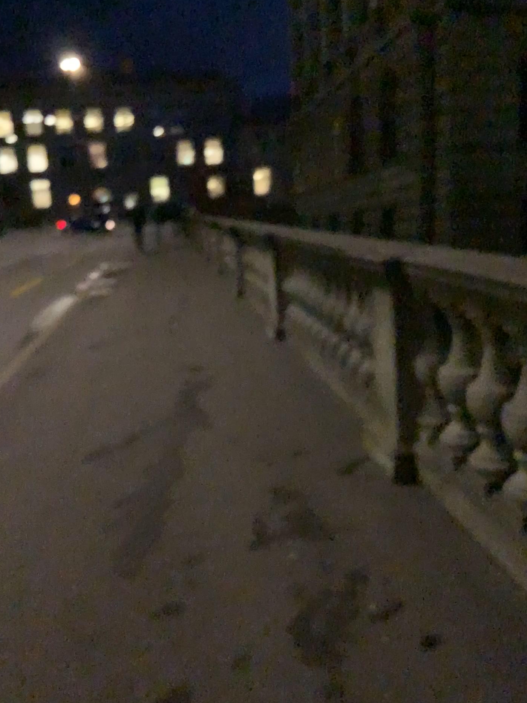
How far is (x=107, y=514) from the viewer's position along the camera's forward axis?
2.84m

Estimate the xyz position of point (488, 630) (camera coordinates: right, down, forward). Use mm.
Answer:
(685, 849, 1879)

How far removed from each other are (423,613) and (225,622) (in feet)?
2.11

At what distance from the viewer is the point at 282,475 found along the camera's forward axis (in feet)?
10.1

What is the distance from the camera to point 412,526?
2.48m

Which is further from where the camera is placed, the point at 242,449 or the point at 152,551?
the point at 242,449

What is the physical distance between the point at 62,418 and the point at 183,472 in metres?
1.43

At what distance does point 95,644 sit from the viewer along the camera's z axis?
1.99m

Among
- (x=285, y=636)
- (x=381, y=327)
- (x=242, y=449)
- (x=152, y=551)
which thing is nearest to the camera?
(x=285, y=636)

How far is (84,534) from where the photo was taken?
2.68 m

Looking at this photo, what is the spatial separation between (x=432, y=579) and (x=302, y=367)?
2.83 metres

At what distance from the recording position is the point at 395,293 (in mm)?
2812

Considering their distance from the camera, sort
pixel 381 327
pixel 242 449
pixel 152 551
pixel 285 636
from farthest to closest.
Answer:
pixel 242 449, pixel 381 327, pixel 152 551, pixel 285 636

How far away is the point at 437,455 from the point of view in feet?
8.66

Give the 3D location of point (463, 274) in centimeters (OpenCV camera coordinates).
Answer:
(70, -27, 215)

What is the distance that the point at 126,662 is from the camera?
1.90 meters

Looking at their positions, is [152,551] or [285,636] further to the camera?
[152,551]

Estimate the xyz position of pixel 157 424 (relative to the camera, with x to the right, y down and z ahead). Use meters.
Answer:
(-0.69, 0.47, 4.00)

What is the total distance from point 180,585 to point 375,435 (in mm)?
1479

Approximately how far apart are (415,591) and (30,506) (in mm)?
1885

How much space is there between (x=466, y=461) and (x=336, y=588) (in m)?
0.75

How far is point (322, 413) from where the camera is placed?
3.87 meters
